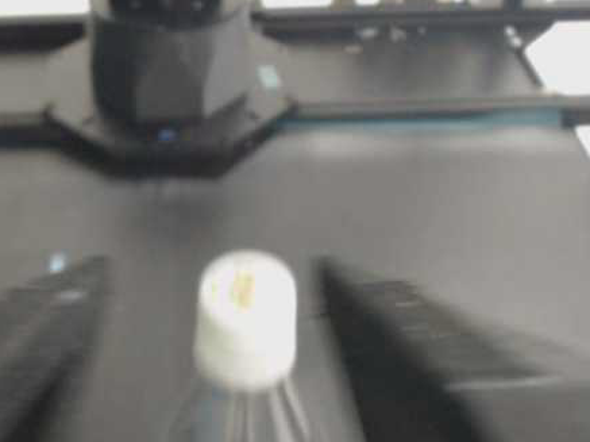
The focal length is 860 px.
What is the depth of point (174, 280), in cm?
52.4
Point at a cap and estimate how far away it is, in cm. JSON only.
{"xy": [247, 295], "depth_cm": 23.4}
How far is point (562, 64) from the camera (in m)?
0.719
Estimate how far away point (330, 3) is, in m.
0.826
